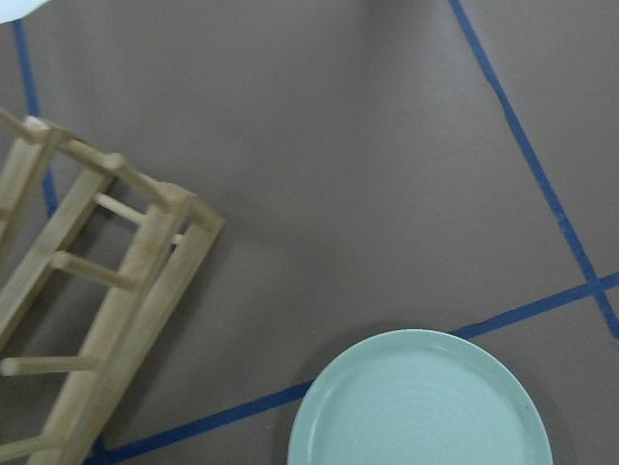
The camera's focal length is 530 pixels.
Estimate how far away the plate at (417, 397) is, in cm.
39.5
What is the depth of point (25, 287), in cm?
40.5
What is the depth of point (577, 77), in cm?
48.2
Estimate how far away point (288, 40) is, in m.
0.493
